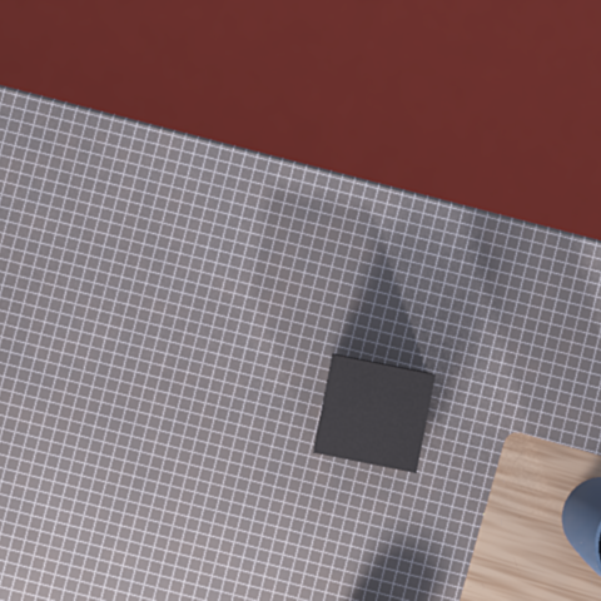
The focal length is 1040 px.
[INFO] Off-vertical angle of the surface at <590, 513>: 1 deg
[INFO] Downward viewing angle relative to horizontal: 87 deg
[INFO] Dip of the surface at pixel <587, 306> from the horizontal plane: 0 deg
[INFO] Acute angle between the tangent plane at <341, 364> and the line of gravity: 90 deg
